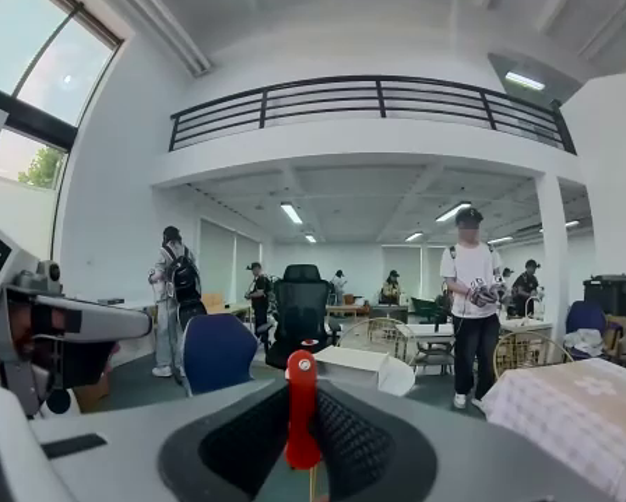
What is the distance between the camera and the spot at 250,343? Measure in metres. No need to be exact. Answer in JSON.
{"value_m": 1.13}

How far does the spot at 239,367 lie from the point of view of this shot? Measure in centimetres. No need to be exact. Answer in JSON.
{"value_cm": 106}

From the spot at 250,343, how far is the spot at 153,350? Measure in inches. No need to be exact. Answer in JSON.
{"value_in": 90}

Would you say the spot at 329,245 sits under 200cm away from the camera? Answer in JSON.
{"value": false}

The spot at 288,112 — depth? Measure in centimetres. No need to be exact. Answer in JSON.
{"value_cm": 257}

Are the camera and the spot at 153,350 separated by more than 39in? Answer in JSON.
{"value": true}

